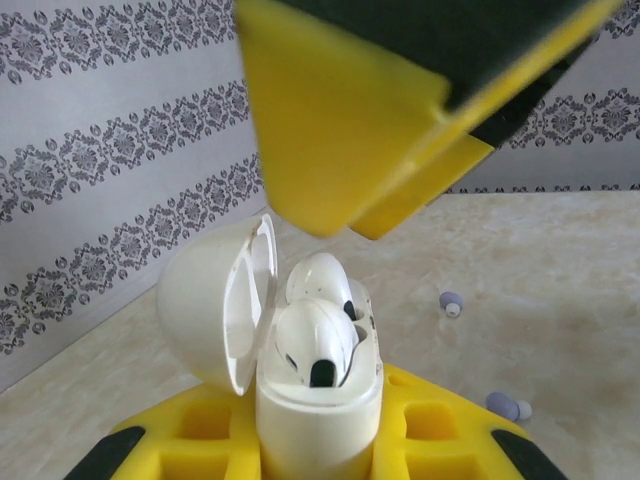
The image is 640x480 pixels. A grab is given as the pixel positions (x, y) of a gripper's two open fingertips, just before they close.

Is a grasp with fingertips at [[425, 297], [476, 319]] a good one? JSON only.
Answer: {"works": true}

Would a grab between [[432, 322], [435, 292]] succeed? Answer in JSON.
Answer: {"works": false, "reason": "slips"}

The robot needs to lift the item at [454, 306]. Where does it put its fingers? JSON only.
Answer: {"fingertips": [[430, 311], [474, 300]]}

